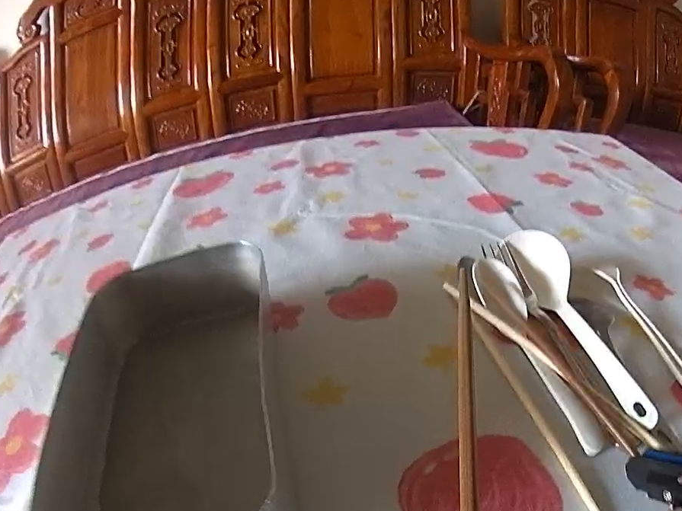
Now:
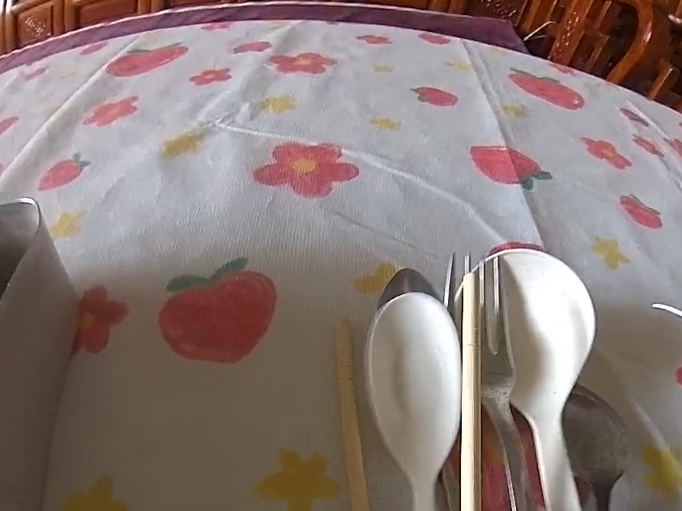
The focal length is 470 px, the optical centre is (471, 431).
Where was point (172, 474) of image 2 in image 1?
[369, 366]
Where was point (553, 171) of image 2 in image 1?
[522, 200]
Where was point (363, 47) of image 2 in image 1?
[363, 151]
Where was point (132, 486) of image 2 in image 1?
[346, 376]
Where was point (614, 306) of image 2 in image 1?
[582, 259]
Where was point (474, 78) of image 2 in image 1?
[448, 155]
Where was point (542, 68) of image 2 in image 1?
[490, 134]
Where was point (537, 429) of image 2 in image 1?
[560, 311]
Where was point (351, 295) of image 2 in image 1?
[436, 280]
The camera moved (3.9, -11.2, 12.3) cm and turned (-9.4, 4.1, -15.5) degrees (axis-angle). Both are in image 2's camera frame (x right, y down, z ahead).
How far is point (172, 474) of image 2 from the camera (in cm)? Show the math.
Same point in image 1: (369, 366)
Lens distortion: too large to triangulate
Estimated depth ≈ 13.2 cm
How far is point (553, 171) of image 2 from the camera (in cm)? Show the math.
Same point in image 1: (522, 200)
Lens distortion: too large to triangulate
Estimated depth ≈ 27.8 cm
